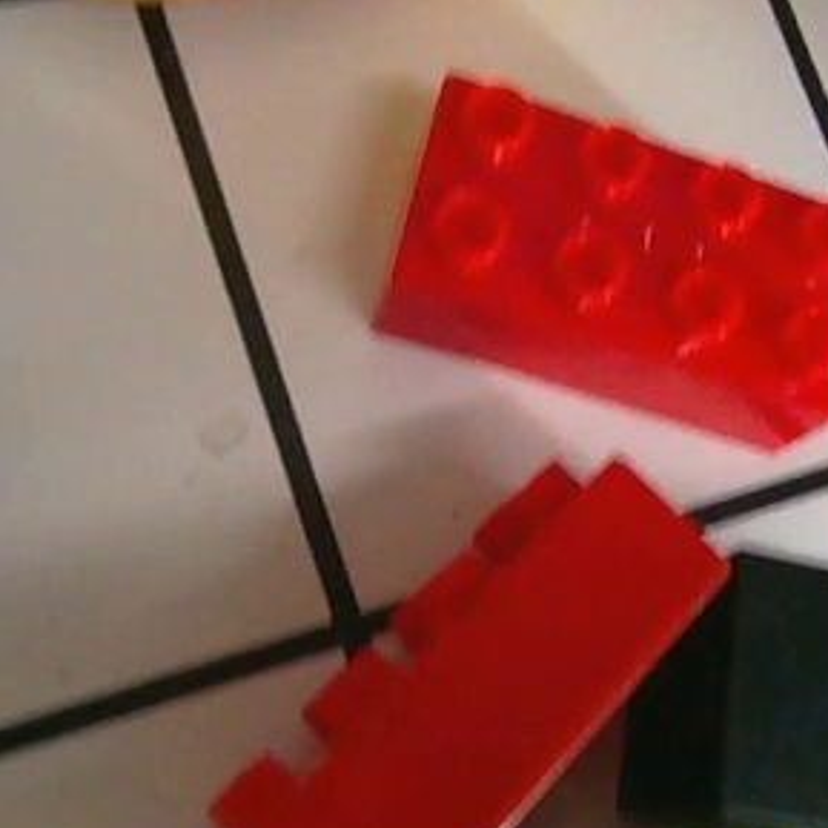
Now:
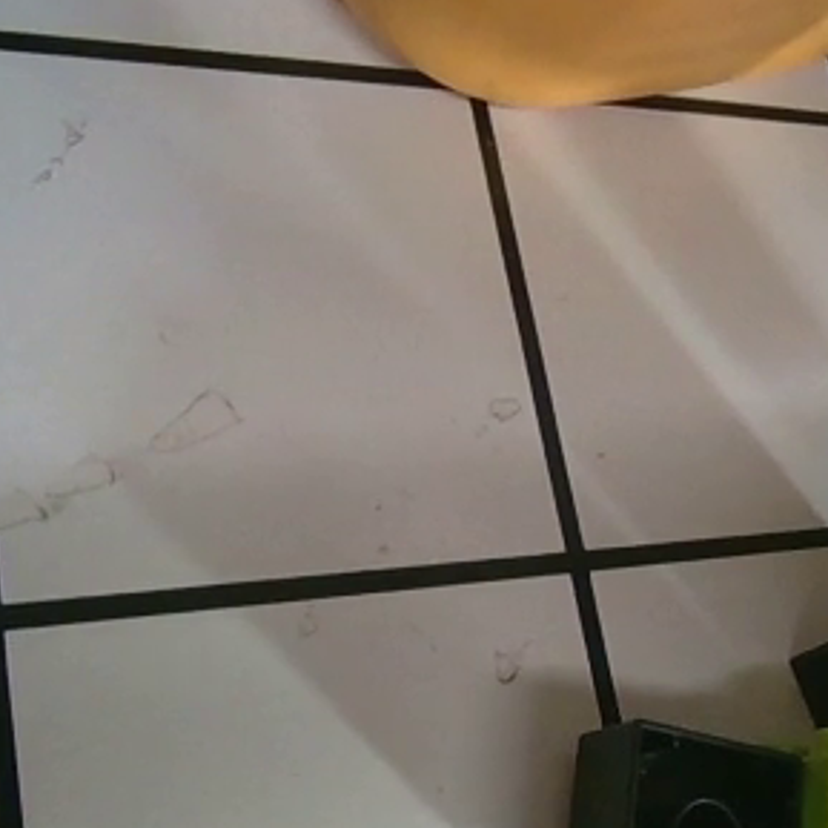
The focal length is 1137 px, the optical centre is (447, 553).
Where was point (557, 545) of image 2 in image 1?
[318, 613]
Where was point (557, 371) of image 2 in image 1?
[297, 363]
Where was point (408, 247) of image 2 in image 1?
[58, 238]
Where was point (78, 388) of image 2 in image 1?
out of view
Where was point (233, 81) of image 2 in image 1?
out of view
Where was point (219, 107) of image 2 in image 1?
out of view
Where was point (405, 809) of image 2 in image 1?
out of view
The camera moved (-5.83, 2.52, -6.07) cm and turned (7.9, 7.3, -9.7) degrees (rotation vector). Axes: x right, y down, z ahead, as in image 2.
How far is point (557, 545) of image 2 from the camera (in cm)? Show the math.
Same point in image 1: (318, 613)
Lens distortion: small
Without the rotation = (318, 613) rotated by (-7.9, -7.3, 9.7) degrees = (143, 739)
Shift in x = 143 - 557 = -414 px
Pixels from centre = 143 - 447 = -304 px
Depth = (focal length × move right - pixels from centre × move ahead) / shift = (1137 × (-5.83) - (-304) × (-6.07)) / (-414) = (-6628.71 - 1845.28) / (-414) = -8473.99 / (-414) = 20.5 cm
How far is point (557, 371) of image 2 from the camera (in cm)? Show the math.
Same point in image 1: (297, 363)
Lens distortion: small
Without the rotation = (297, 363) rotated by (-7.9, -7.3, 9.7) degrees = (172, 483)
Shift in x = 172 - 557 = -385 px
Pixels from centre = 172 - 447 = -275 px
Depth = (focal length × move right - pixels from centre × move ahead) / shift = (1137 × (-5.83) - (-275) × (-6.07)) / (-385) = (-6628.71 - 1669.25) / (-385) = -8297.96 / (-385) = 21.6 cm
